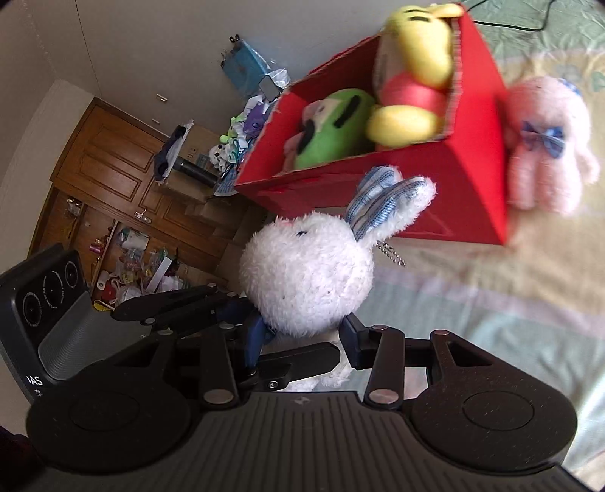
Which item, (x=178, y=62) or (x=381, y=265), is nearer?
(x=381, y=265)

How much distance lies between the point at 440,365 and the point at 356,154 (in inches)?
9.50

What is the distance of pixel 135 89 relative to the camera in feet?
4.80

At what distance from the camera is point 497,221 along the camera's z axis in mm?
178

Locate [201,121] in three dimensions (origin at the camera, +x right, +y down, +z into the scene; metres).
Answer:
(-0.679, -0.816, 1.646)

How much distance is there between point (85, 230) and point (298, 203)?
8.949 feet

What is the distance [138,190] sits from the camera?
2243 millimetres

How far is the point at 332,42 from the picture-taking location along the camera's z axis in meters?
0.69

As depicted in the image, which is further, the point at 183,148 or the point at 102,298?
the point at 102,298

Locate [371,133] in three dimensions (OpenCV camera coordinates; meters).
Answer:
(0.039, -0.066, 0.154)

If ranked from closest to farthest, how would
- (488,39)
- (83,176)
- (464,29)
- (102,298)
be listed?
(464,29) < (488,39) < (83,176) < (102,298)

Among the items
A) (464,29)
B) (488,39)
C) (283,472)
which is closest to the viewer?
(283,472)

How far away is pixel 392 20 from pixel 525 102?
125 millimetres

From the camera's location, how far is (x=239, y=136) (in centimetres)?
99.7

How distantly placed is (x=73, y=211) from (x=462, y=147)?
2829mm

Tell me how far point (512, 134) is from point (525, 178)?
4.7 centimetres

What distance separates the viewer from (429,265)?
246mm

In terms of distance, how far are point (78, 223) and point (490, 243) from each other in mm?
2896

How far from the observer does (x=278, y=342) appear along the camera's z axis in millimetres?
126

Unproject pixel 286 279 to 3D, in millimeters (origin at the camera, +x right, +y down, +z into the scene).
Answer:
(-8, 15, 121)

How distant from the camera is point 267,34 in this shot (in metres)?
0.74

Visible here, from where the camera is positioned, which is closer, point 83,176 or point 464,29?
point 464,29

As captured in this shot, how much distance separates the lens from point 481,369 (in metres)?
0.06
